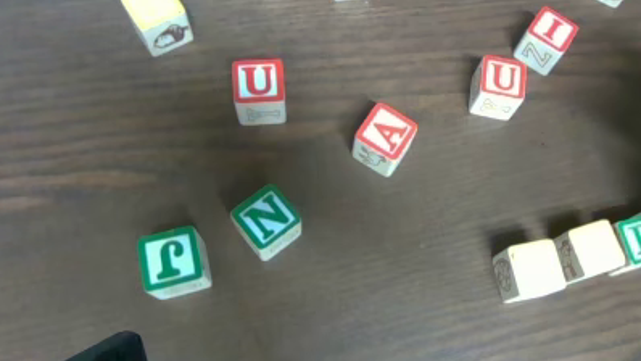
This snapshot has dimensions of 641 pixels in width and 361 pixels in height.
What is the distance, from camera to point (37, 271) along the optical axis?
0.313m

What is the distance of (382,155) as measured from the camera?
0.312m

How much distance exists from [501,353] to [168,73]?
276 mm

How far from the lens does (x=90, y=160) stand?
0.336 m

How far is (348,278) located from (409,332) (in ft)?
0.158

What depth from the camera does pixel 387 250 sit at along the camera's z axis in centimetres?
32.1

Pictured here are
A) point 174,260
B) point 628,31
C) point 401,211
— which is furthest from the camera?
point 628,31

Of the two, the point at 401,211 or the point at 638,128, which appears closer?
the point at 401,211

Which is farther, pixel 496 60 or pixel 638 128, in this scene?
pixel 638 128

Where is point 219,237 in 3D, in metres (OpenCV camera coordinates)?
(-0.058, 0.034, 0.321)

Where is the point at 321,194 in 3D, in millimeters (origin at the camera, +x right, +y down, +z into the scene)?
(2, 8, 332)

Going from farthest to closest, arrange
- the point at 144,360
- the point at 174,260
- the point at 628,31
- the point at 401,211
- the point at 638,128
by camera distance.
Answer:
the point at 628,31 → the point at 638,128 → the point at 401,211 → the point at 174,260 → the point at 144,360

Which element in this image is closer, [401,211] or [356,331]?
[356,331]

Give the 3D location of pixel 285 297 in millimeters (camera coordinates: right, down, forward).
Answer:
(-19, 68, 310)

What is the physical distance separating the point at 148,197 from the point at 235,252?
0.204ft

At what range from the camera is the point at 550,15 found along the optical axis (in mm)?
350

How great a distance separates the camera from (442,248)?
32.2 centimetres

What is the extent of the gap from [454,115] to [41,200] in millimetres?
261

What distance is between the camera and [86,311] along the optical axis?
305 mm

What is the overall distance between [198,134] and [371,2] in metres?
0.159

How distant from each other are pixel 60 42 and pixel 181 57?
0.076 m

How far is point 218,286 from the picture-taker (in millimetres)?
311

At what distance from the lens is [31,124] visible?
343mm
